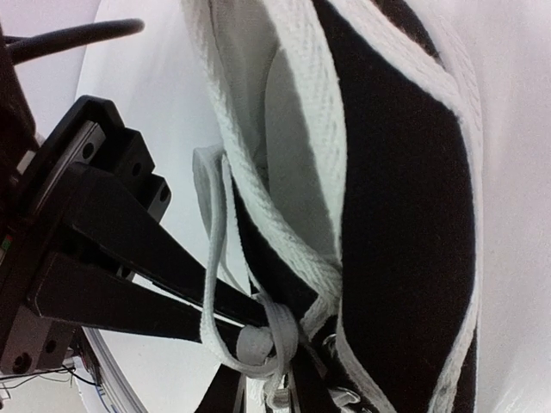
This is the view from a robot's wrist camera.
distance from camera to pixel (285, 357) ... 77 millimetres.
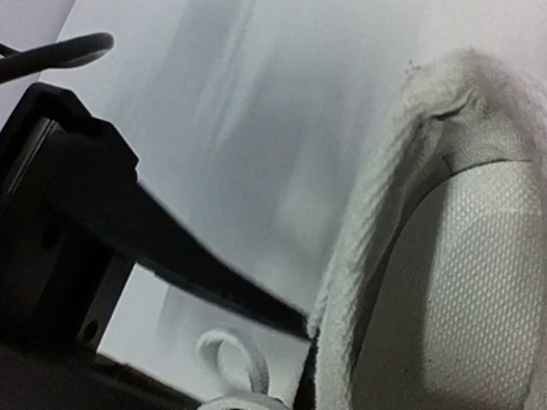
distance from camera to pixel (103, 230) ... 107 millimetres.
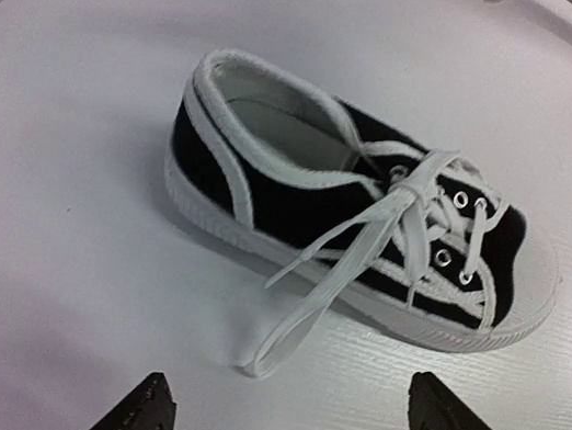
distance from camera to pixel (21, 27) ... 243 millimetres.
